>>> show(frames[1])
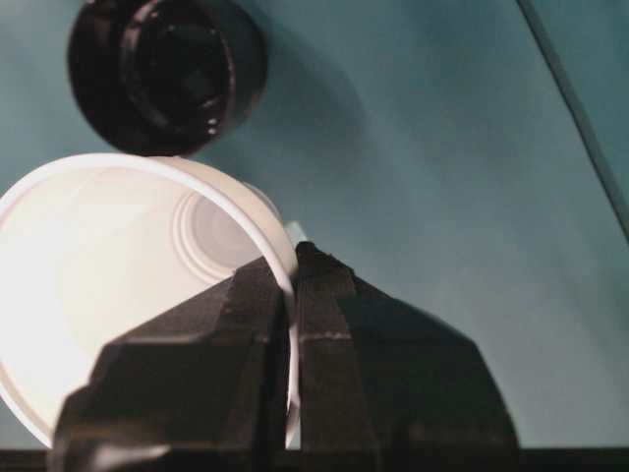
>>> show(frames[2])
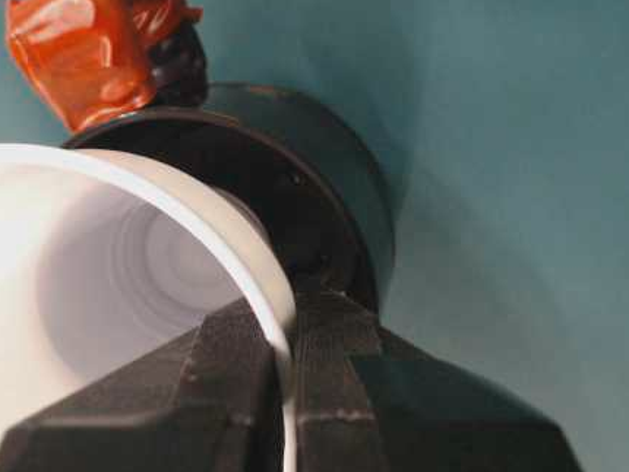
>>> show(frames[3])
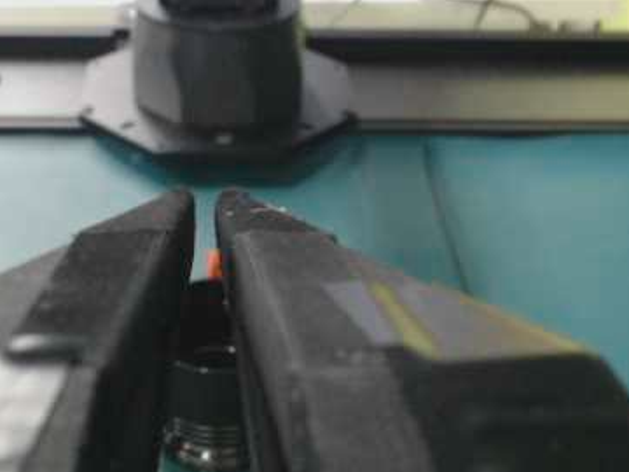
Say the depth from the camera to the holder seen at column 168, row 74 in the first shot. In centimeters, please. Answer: 30.2
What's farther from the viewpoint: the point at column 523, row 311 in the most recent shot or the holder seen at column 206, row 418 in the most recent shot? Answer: point at column 523, row 311 in the most recent shot
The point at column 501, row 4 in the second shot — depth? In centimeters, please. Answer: 21.0
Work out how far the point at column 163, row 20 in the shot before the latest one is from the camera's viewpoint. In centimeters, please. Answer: 18.0
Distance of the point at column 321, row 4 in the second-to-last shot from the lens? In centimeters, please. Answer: 21.6
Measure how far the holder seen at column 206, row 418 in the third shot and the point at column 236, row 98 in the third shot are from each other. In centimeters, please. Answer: 33.2
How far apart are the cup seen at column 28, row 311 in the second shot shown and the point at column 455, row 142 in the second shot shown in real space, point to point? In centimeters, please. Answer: 10.9
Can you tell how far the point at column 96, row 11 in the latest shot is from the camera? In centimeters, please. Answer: 115.7
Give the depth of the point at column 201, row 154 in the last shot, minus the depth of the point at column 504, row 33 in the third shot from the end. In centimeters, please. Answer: 49.0
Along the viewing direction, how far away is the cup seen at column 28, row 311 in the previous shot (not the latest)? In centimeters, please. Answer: 15.6
